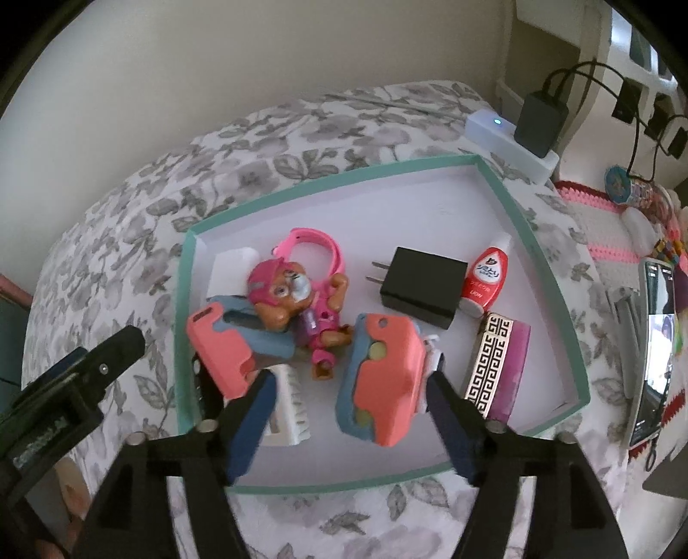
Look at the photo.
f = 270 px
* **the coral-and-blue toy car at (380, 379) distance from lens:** 13.2 cm
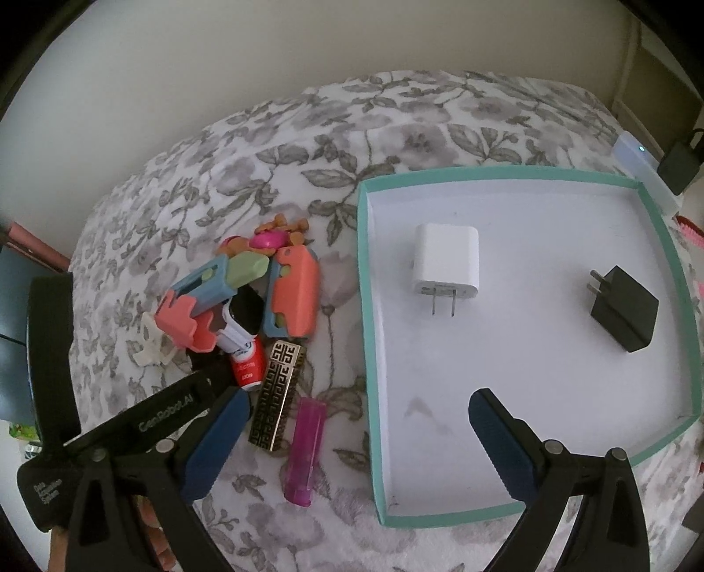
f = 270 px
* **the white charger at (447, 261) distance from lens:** 15.5 cm
